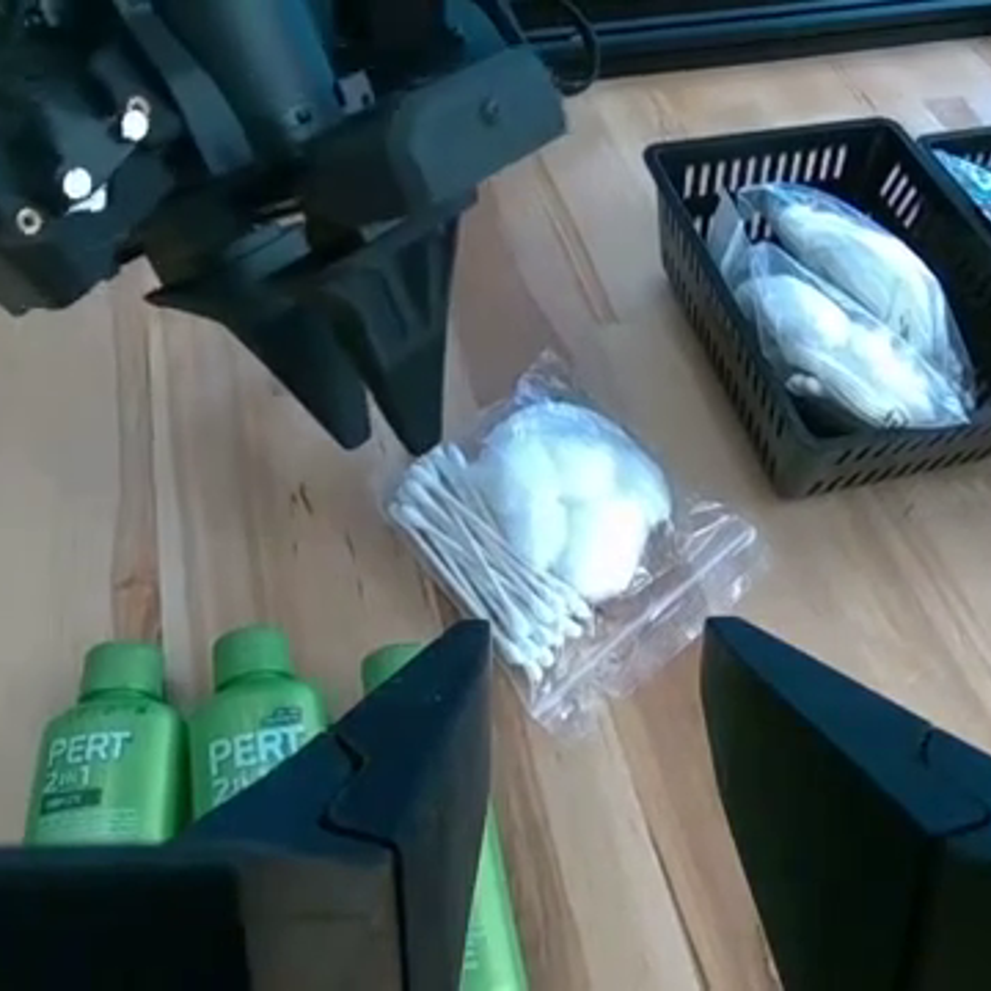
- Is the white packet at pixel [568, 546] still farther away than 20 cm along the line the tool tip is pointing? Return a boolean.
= False
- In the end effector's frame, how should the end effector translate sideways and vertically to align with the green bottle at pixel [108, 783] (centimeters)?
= left by 12.1 / down by 9.6
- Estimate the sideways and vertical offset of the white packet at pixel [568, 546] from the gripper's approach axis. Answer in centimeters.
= right by 0.2 / down by 6.1
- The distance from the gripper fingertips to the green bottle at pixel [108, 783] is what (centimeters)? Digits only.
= 18.1
